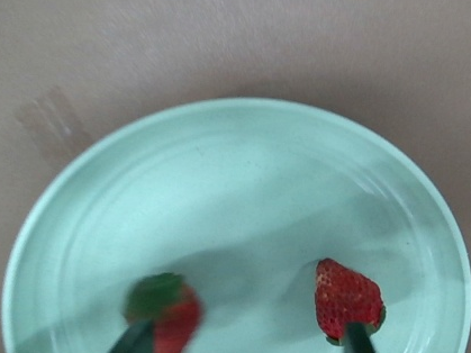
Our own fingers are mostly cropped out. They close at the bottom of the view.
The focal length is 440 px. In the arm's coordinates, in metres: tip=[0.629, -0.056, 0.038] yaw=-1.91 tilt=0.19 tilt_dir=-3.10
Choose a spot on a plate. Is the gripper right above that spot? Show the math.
Plate: pixel (239, 191)
Where the gripper would land: (247, 287)
Offset right in the image ≈ 0.000 m
Offset up in the image ≈ 0.046 m
Image right, in the arm's axes = (cos(yaw), sin(yaw)) = (cos(-1.91), sin(-1.91)) = (-0.333, -0.943)
Image up, in the arm's axes = (-sin(yaw), cos(yaw)) = (0.943, -0.333)
Move = offset right · image right + offset up · image up = 0.000 · (-0.333, -0.943) + 0.046 · (0.943, -0.333) = (0.043, -0.015) m
Goal = tip + move = (0.629, -0.056) + (0.043, -0.015) = (0.672, -0.071) m
Length of the move = √(0.043² + (-0.015)²) = 0.046 m
Lined up (within 0.02 m)? 0.046 ≥ 0.02, so no
